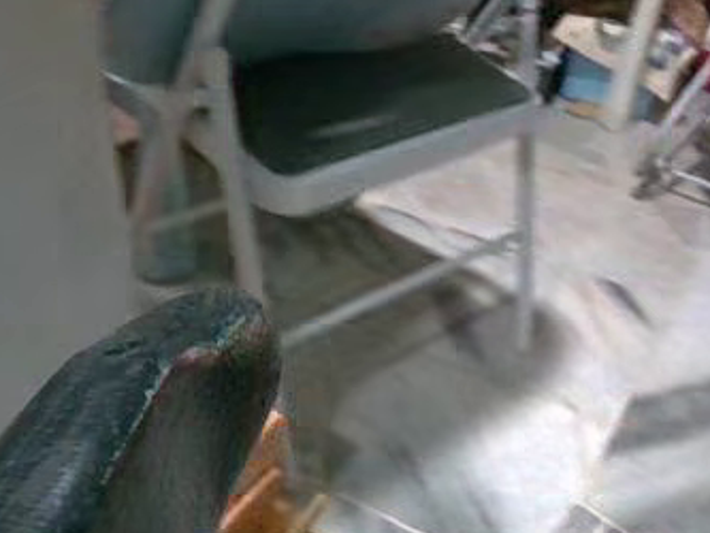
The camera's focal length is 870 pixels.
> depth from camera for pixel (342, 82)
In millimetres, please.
926 millimetres
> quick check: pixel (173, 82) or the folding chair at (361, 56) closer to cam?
pixel (173, 82)
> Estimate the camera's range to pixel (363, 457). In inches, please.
40.2 inches
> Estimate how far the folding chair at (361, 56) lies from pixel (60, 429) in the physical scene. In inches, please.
36.9 inches
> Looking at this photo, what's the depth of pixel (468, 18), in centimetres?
103.6 centimetres
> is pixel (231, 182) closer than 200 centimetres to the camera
yes
